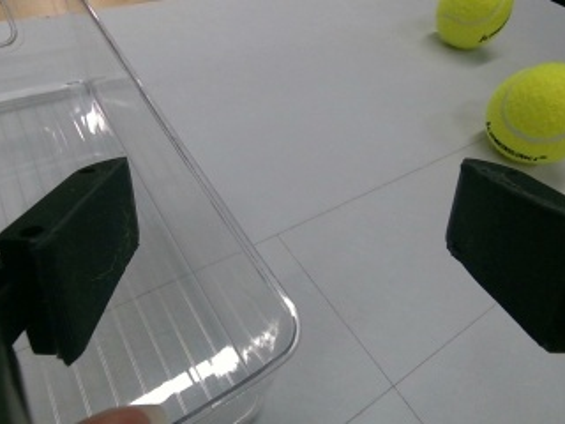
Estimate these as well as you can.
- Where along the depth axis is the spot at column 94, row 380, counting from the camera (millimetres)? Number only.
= 144
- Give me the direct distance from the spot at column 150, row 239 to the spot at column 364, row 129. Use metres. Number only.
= 0.169
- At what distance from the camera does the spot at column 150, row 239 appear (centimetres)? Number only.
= 18.8
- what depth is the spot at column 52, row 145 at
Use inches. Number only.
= 9.0
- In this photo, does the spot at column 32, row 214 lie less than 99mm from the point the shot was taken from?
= Yes
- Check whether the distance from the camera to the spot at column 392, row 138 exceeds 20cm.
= Yes
